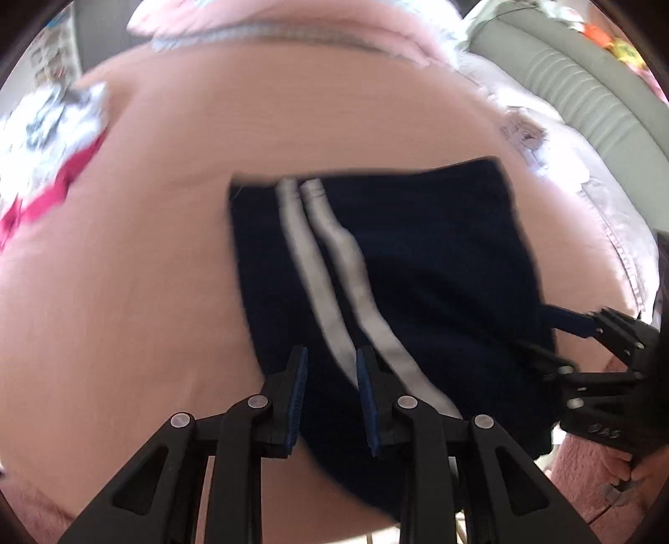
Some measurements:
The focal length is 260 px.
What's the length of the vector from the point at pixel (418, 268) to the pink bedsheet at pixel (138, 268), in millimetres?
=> 182
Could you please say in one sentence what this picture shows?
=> A black gripper is held over a dark navy piece of fabric with two white stripes, which lies on a pink cloth surface.
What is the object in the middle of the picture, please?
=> Navy fabric with two white stripes
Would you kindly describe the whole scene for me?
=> A dark navy cloth item with two pale stripes lies on a large pink fabric surface, with black gripper jaws in the foreground. A second black gripper and part of a hand are visible at the right edge. Around the back are a padded grey-green surface, some pink and white bedding, and a whitish cloth with a bright pink edge on the left.
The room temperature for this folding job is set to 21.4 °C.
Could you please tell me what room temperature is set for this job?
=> 21.4 °C
